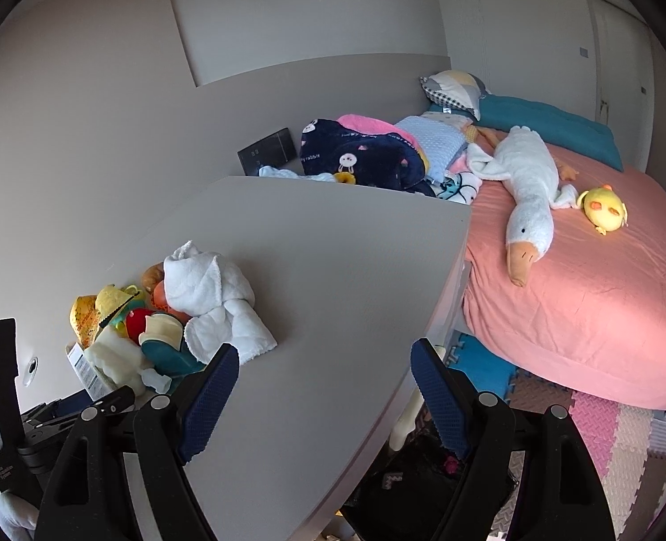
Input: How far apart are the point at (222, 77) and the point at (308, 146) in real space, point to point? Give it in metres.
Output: About 0.272 m
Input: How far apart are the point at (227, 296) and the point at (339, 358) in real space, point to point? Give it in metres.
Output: About 0.101 m
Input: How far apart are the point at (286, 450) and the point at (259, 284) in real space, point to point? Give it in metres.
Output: About 0.166 m
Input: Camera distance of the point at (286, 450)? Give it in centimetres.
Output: About 15.0 cm
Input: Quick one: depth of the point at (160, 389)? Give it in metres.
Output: About 0.178 m
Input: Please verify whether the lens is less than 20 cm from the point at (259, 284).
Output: No
